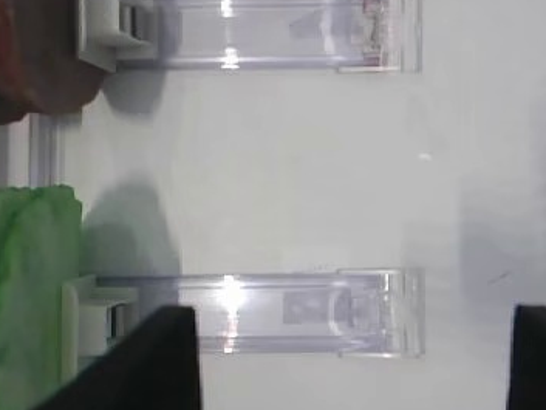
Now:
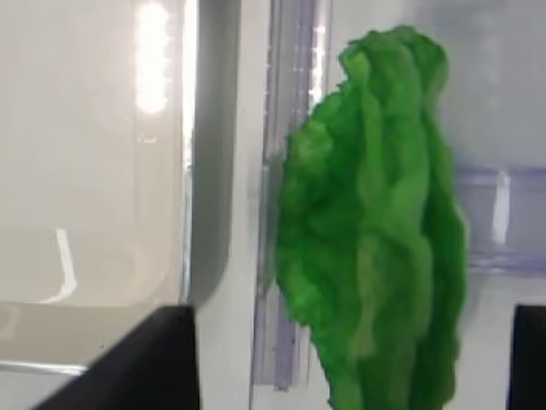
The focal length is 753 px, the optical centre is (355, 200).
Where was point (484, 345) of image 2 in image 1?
hidden
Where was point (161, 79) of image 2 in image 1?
out of view
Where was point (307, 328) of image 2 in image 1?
hidden
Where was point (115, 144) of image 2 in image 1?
out of view
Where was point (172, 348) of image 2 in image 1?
on the gripper
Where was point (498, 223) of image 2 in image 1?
hidden
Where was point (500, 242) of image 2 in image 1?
hidden
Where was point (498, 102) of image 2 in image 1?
[172, 232]
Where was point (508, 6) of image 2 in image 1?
[171, 171]
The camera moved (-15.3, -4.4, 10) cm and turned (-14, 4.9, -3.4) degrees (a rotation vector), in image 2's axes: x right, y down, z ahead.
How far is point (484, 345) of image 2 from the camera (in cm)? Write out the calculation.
Same point in image 1: hidden, so can't triangulate
Depth ~ 24.5 cm
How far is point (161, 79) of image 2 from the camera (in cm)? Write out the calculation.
Same point in image 1: out of view, so can't triangulate
Depth ~ 22.5 cm
